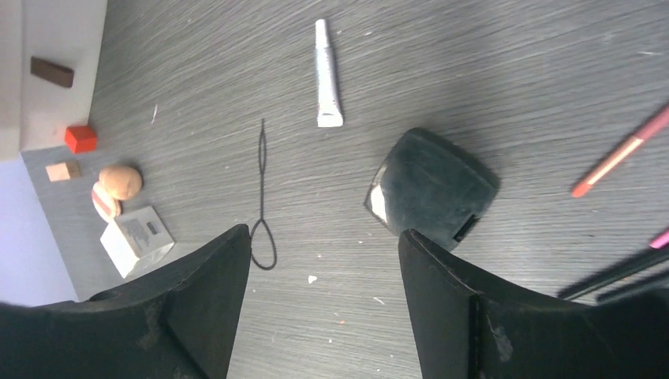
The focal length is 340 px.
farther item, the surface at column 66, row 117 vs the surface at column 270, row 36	the surface at column 66, row 117
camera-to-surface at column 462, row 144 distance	208 millimetres
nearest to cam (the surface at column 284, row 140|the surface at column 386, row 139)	the surface at column 386, row 139
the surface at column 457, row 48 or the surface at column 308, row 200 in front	the surface at column 457, row 48
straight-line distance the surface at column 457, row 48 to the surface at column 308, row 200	156 millimetres
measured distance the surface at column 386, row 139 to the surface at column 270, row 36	120 millimetres
